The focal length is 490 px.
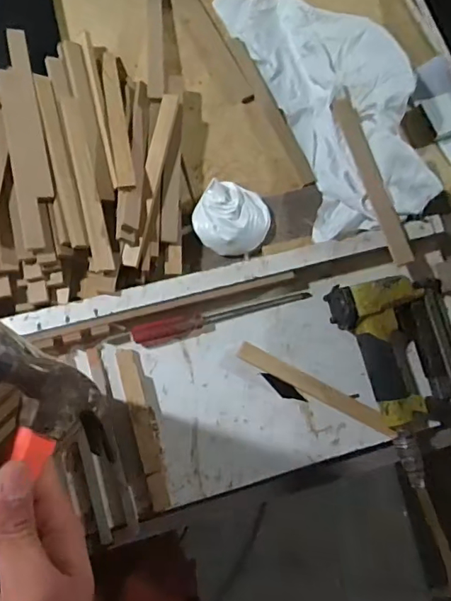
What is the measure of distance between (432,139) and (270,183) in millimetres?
259

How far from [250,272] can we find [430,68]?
432 mm

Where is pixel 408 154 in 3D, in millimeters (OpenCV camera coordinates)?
(237, -190, 676)

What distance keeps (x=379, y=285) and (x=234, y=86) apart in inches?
13.65

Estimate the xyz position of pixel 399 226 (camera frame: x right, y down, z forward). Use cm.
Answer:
(21.2, -9.1, 63.2)

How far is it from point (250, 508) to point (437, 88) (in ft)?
3.505

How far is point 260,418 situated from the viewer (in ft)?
1.950

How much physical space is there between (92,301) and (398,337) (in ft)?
1.209

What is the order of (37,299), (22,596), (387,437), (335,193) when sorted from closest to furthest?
1. (22,596)
2. (37,299)
3. (387,437)
4. (335,193)

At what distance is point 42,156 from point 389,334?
45.9 centimetres

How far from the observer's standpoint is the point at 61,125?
593mm

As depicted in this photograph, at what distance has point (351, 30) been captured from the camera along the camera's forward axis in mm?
702

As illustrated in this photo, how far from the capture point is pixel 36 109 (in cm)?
58.6

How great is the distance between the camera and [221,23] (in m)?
0.721

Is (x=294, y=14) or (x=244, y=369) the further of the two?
(x=294, y=14)

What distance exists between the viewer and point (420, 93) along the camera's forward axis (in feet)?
2.498

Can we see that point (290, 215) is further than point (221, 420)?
Yes

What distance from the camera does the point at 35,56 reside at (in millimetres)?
621

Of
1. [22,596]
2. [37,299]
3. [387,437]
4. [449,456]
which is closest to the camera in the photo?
[22,596]

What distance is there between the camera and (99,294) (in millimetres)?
563

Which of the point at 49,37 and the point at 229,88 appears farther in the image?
the point at 229,88

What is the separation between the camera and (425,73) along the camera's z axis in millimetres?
756

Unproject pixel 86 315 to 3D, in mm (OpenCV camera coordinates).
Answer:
(-159, 17, 548)
